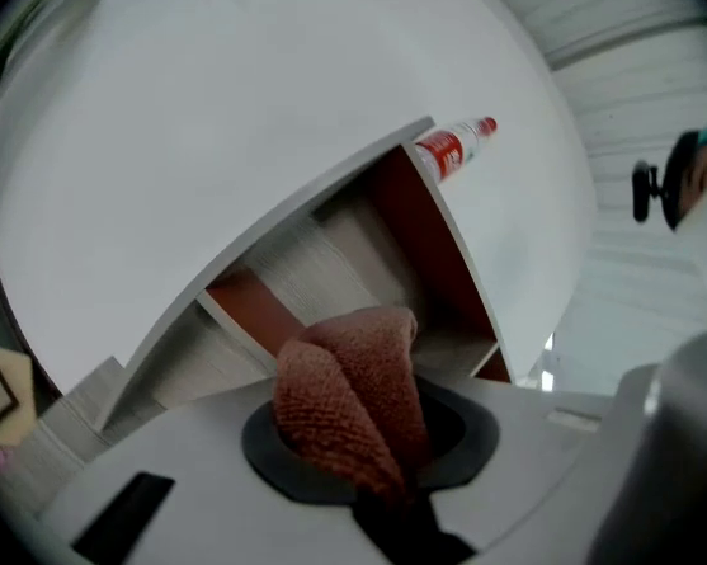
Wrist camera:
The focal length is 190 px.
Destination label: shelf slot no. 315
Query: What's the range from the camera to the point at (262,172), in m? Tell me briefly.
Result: About 0.230 metres.
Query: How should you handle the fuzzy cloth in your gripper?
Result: Keep a steady grip on it and lower it gently so it doesn't snag on any edges.
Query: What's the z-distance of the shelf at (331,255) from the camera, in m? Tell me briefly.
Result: 0.284 metres or so.
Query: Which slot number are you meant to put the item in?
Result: Slot no. 315
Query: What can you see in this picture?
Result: I can see a fuzzy reddish-brown cloth at my gripper, a white shelf unit with reddish-brown inner panels, and a clear bottle with a red label and cap on a white surface.
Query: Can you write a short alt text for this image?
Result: A robot gripper holds a folded reddish-brown cloth near a white shelf unit, with a red-labelled bottle close by.
